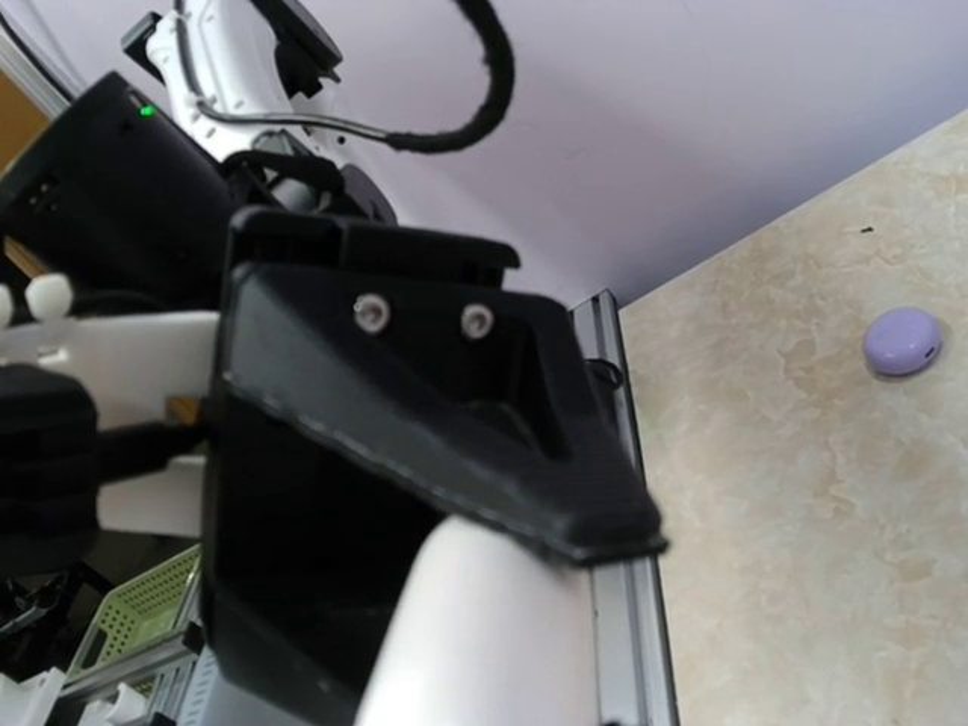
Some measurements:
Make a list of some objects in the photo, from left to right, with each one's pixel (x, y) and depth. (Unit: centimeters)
- green plastic basket: [144, 608], 118.9 cm
- purple earbud case: [903, 341], 43.8 cm

